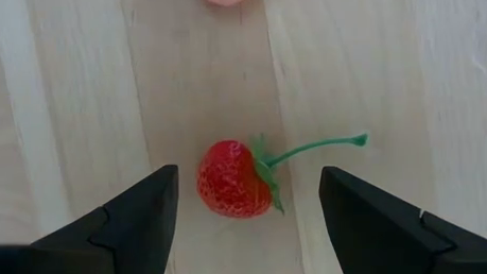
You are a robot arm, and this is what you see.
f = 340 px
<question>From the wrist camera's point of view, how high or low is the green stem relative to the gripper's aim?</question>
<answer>0.012 meters up</answer>
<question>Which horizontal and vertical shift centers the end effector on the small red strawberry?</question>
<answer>0.005 meters to the left, then 0.002 meters down</answer>
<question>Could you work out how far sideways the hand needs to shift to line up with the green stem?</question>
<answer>0.034 meters to the right</answer>
